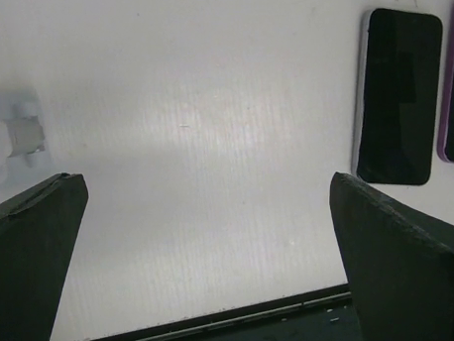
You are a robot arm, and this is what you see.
Find the distance between the phone @ <402, 34> and the camera. -> 35.9 cm
how long is the thing, the phone @ <402, 34> -> 14.5 cm
